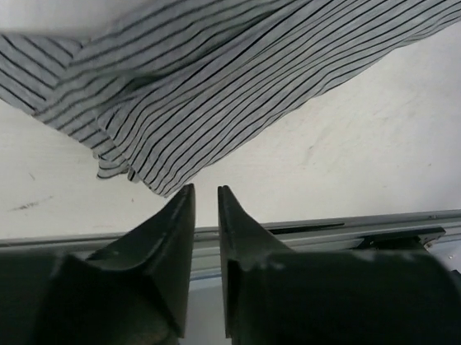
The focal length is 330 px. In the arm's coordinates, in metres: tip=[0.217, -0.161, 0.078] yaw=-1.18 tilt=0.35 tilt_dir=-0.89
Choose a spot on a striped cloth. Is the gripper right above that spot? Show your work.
Striped cloth: at (188, 76)
Going straight down, the gripper lands at: (173, 102)
Error right in the image ≈ 0.010 m
Error up in the image ≈ 0.016 m
Image right, in the arm's axes = (cos(yaw), sin(yaw)) = (cos(-1.18), sin(-1.18)) = (0.381, -0.925)
Image up, in the arm's axes = (-sin(yaw), cos(yaw)) = (0.925, 0.381)
Move = error right · image right + error up · image up = 0.010 · (0.381, -0.925) + 0.016 · (0.925, 0.381) = (0.019, -0.003) m
New position = tip + move = (0.217, -0.161) + (0.019, -0.003) = (0.236, -0.164) m
Distance to move = √(0.019² + (-0.003)²) = 0.019 m
Lined up (within 0.02 m)? 0.019 < 0.02, so yes
